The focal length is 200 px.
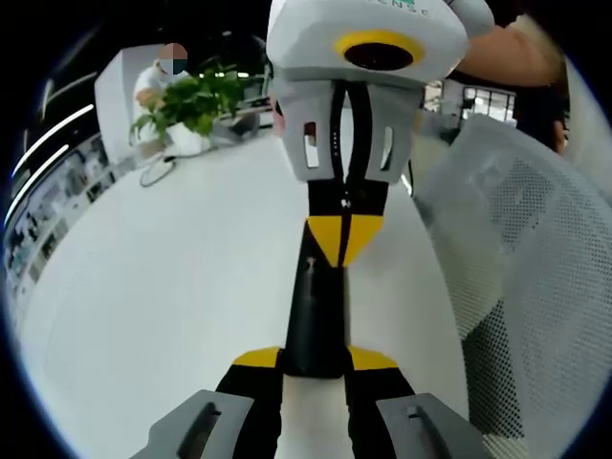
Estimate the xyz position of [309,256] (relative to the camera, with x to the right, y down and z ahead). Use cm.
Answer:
(-0.6, 1.0, 17.0)

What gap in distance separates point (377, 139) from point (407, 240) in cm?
11.9

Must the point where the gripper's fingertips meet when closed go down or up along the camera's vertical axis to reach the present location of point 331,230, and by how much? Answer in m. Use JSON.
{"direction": "up", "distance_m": 0.060}

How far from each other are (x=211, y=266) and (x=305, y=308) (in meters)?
0.106

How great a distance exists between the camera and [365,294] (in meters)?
0.151

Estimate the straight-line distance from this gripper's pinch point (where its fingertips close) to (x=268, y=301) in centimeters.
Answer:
4.4

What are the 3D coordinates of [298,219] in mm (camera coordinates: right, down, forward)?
(-19, -28, 226)

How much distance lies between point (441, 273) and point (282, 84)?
0.608ft

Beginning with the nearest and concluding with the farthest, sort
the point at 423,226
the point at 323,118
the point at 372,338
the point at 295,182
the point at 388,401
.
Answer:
the point at 388,401, the point at 323,118, the point at 372,338, the point at 423,226, the point at 295,182

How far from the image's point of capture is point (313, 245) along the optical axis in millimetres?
180

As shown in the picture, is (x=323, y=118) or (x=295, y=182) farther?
(x=295, y=182)

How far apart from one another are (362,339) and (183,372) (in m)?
0.136

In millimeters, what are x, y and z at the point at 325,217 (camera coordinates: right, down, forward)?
(6, -17, 130)

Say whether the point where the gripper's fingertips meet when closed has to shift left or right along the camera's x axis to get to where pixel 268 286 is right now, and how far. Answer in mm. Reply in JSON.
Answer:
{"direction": "left", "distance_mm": 37}

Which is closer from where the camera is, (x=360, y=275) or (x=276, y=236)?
(x=360, y=275)

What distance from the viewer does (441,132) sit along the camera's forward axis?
8.175 ft

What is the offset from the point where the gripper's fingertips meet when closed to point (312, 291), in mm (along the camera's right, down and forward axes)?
(0, -16, 24)

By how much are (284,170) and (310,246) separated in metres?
0.205

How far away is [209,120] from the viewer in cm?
44.5

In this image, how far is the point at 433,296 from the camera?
0.141 meters

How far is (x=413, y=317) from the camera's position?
131 millimetres

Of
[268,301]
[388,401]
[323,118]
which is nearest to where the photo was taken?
[388,401]

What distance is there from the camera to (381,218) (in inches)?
5.10

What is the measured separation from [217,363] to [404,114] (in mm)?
198

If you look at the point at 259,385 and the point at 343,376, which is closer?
the point at 259,385

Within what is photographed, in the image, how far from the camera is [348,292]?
0.506ft

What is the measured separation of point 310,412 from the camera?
0.091m
